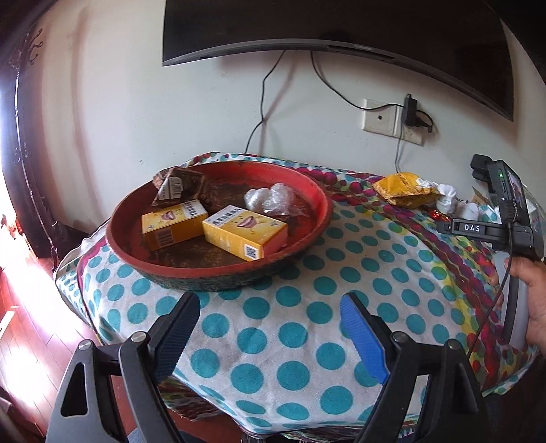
Q: Which is more close to camera, the surface at (238, 80) or the surface at (167, 195)?
A: Between the surface at (167, 195) and the surface at (238, 80), the nearer to the camera turns out to be the surface at (167, 195).
Q: How far from the surface at (120, 167) is the surface at (167, 195) in inches?
A: The surface at (120, 167) lies at a distance from the surface at (167, 195) of about 27.6 inches.
Q: The surface at (99, 187) vs the surface at (263, 171): is the first one nearer the camera? Return a boolean.
A: false
Q: Distance of the surface at (120, 167) from the lens in inches?
A: The picture puts the surface at (120, 167) at a depth of 27.7 inches.
Q: Work out how far the surface at (287, 240) is from the camera's viewpoint. I need it in inches.
A: The distance from the camera to the surface at (287, 240) comes out to 10.4 inches.
Q: What's the z-distance of the surface at (359, 69) from the camera in inches?
A: The surface at (359, 69) sits 14.0 inches from the camera.
